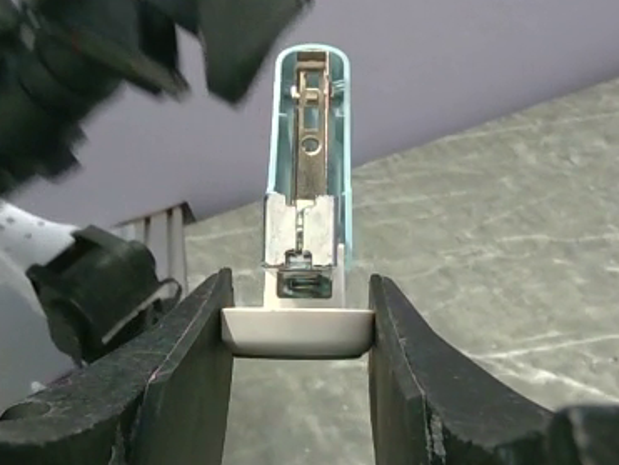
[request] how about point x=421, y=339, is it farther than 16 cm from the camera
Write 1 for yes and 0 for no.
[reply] 0
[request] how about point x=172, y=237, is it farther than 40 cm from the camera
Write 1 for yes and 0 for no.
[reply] 1
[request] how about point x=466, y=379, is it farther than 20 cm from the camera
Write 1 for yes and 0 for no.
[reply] 0
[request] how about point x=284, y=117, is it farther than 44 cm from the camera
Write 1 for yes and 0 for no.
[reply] 0
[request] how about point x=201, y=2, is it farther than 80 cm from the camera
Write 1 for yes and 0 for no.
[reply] 0
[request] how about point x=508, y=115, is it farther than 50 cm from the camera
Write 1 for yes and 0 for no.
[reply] 1
